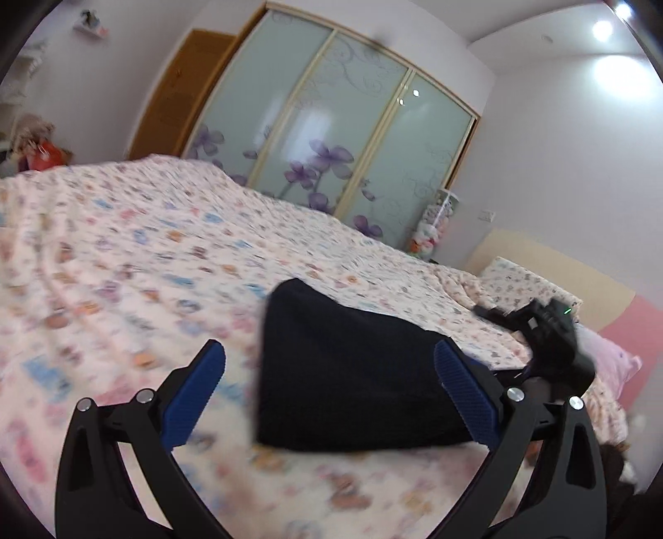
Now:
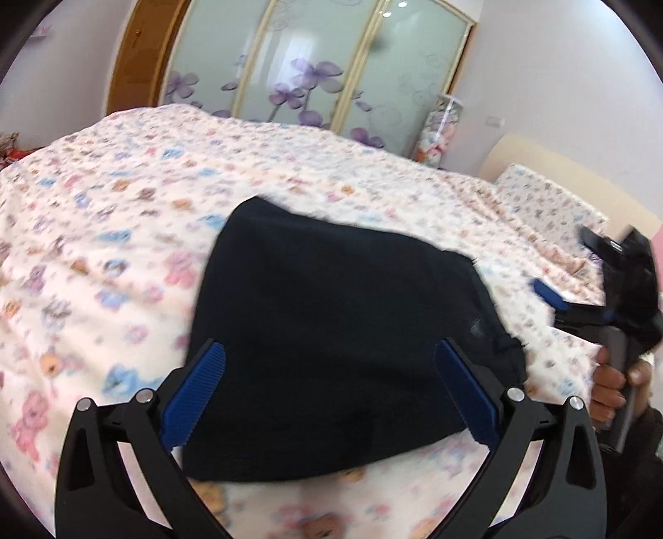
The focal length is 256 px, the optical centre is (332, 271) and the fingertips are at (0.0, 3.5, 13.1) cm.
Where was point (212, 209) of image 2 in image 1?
[253, 279]
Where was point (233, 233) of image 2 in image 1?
[281, 301]
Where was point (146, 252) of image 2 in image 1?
[212, 301]
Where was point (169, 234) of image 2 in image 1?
[226, 292]
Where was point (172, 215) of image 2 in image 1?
[224, 276]
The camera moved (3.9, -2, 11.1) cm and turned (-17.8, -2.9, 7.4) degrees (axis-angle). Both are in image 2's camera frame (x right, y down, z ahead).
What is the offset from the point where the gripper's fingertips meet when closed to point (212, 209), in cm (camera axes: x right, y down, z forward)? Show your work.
Same point in image 1: (253, 279)
Lens distortion: too large to triangulate
Depth by eye ≈ 30.3 cm
Right of the camera ≈ -15.7 cm
Down from the camera ≈ -8.1 cm
Offset = (right, down, depth) - fingertips = (-15.7, -8.1, 30.3) - (0.0, 3.5, 13.1) = (-15.7, -11.6, 17.2) cm
Between the fingers? no
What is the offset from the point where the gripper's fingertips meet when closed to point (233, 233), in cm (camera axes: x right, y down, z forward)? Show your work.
Same point in image 1: (281, 301)
Lens distortion: too large to triangulate
Depth by eye ≈ 21.8 cm
Right of the camera ≈ -9.0 cm
Down from the camera ≈ -3.5 cm
Offset = (right, down, depth) - fingertips = (-9.0, -3.5, 21.8) - (0.0, 3.5, 13.1) = (-9.0, -7.0, 8.7) cm
Between the fingers? no
